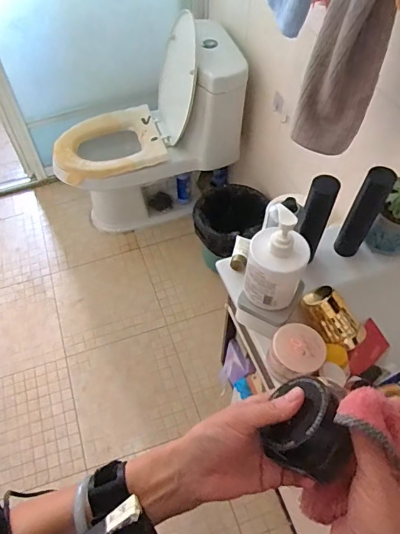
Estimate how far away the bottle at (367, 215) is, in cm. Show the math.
Endpoints: (386, 167), (342, 256)
True size ≈ 16.5 cm
Apparent size = √((386 - 342)² + (256 - 167)²) = 99 px
Focal length ≈ 410 px
Distance = focal length · true size / apparent size = 410 · 16.5 / 99 = 68.3 cm
